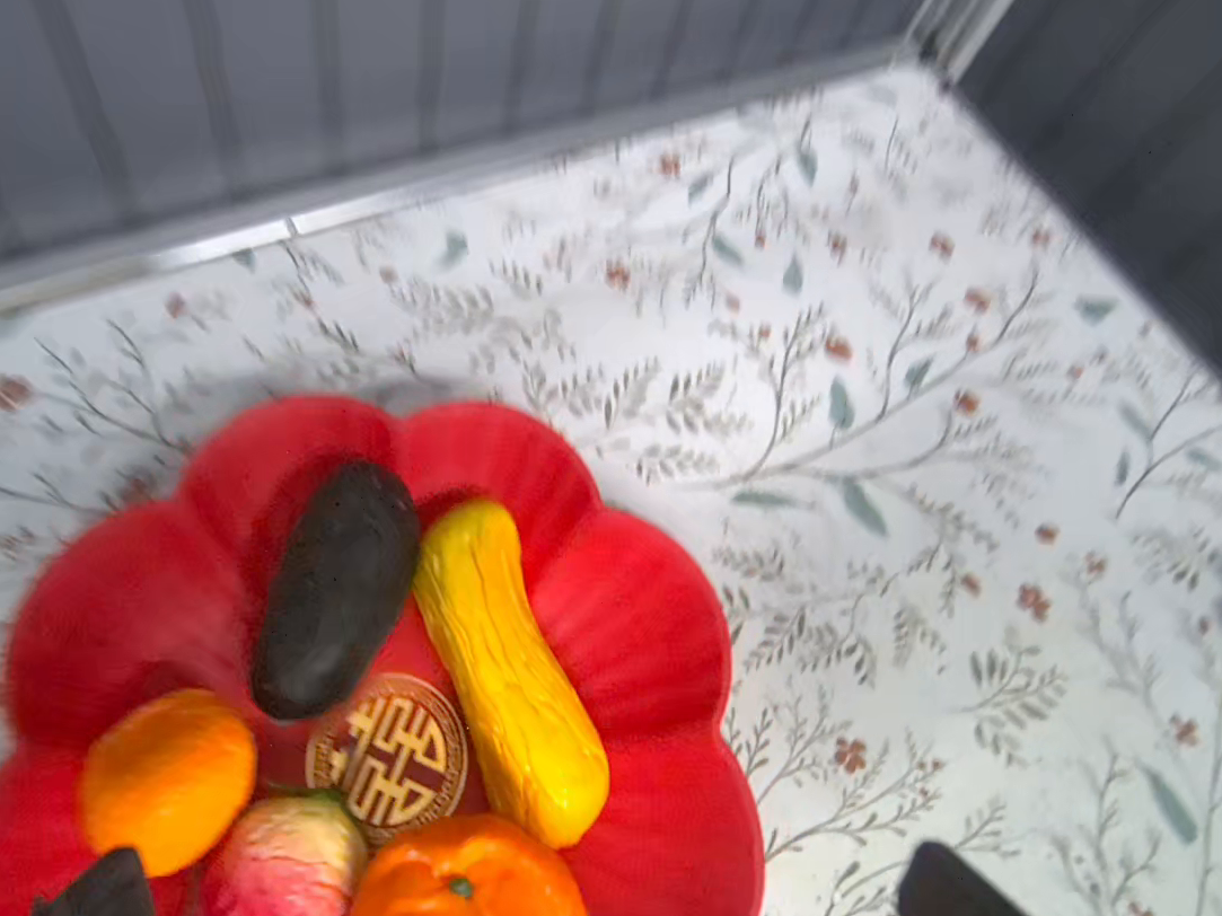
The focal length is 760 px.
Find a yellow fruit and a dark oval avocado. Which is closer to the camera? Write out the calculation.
Yellow fruit: at (172, 767), depth ≈ 23.2 cm
Dark oval avocado: at (336, 598), depth ≈ 26.9 cm
Comparison: 23.2 < 26.9
Closer to the camera: yellow fruit
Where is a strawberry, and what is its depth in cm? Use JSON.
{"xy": [291, 856], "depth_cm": 22.9}
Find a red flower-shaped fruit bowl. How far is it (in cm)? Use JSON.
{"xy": [141, 611], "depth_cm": 27.1}
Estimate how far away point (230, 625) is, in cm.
29.2
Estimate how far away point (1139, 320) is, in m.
0.464
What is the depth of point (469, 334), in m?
0.386
